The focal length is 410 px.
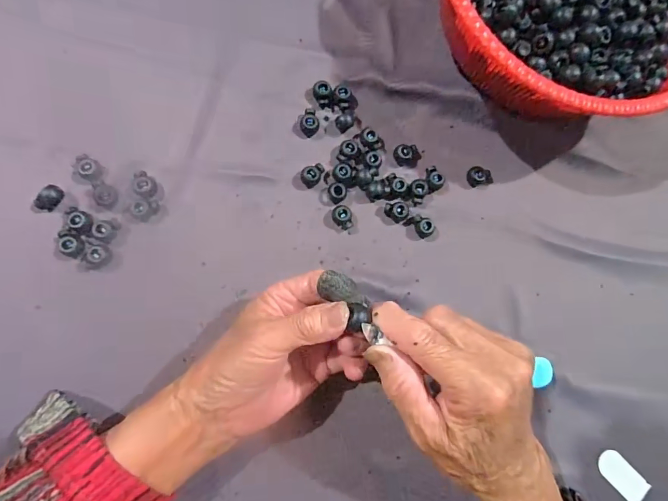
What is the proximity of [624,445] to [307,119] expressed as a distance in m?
0.376

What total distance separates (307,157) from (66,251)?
18.6cm

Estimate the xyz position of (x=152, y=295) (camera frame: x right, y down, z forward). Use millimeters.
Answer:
(-133, 33, 304)

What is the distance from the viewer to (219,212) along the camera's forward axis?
12.56 inches

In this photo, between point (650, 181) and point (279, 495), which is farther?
point (650, 181)

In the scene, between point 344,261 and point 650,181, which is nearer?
point 344,261

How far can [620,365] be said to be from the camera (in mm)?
339

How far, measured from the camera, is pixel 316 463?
0.993 feet

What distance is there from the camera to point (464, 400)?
199 millimetres

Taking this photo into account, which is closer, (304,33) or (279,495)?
(279,495)

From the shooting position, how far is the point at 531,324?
0.338 m

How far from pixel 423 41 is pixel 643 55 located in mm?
163

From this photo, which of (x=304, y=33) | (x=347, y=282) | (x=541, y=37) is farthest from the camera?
(x=304, y=33)

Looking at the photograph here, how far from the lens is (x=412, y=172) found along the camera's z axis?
33.8 cm

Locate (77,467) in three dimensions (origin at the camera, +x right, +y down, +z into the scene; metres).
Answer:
(-0.146, 0.124, 0.235)

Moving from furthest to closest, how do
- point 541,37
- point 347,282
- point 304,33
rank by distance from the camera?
point 304,33, point 541,37, point 347,282

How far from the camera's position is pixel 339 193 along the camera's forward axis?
32.0cm

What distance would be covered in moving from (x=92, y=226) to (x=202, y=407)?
0.155 meters

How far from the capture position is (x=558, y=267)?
0.341 meters

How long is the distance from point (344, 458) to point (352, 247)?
16.2 cm

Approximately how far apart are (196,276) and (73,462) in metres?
0.134

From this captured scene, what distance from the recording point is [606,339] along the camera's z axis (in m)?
0.345

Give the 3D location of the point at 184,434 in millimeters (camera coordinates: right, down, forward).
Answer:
(-90, 111, 246)
